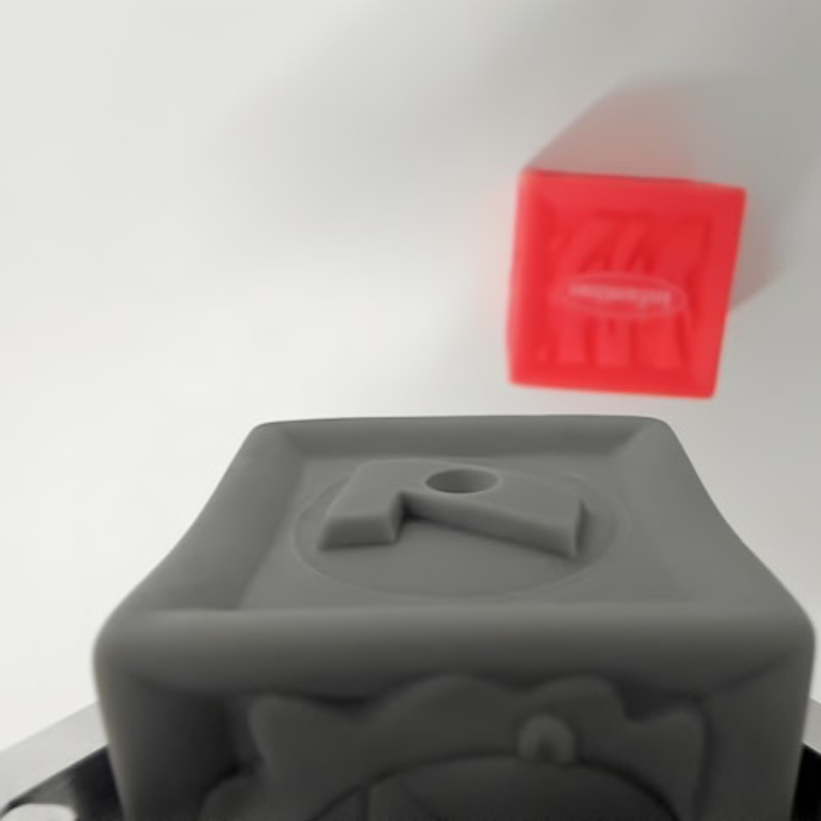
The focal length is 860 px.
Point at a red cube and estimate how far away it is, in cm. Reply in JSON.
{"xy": [623, 257], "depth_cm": 21.8}
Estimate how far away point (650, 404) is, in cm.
28.2
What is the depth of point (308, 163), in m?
0.261
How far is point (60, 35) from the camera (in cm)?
25.1
